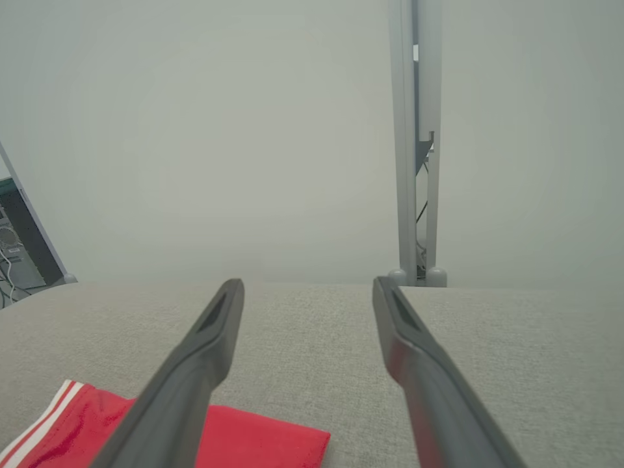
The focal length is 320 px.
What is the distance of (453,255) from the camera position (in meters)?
0.633

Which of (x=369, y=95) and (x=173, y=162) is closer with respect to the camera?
(x=369, y=95)

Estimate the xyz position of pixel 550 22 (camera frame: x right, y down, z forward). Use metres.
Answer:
(0.336, -0.298, 0.446)

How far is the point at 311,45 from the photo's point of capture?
1.780 ft

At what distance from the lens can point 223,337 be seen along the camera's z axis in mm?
83

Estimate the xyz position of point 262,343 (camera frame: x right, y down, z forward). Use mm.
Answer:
(-48, 107, 311)

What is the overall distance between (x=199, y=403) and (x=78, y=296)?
0.570 m

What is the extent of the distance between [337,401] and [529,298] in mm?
246

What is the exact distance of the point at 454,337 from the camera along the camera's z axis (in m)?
0.290

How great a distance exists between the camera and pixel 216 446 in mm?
199

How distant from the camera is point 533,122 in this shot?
1.645 ft

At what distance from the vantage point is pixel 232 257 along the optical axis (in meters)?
0.754

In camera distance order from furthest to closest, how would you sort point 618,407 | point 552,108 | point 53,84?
point 53,84 > point 552,108 > point 618,407

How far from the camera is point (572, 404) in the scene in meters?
0.211

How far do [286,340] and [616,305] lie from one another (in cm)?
32.4

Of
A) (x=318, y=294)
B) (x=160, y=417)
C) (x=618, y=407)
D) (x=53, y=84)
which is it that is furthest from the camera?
(x=53, y=84)

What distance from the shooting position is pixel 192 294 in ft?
1.456

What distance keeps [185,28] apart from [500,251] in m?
0.709

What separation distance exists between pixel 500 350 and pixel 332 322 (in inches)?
5.88

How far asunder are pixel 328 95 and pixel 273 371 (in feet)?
1.539

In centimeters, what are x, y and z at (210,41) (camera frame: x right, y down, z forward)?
(-18.4, -34.9, 57.7)

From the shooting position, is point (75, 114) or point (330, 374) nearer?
point (330, 374)

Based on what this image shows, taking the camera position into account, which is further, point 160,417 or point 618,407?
point 618,407
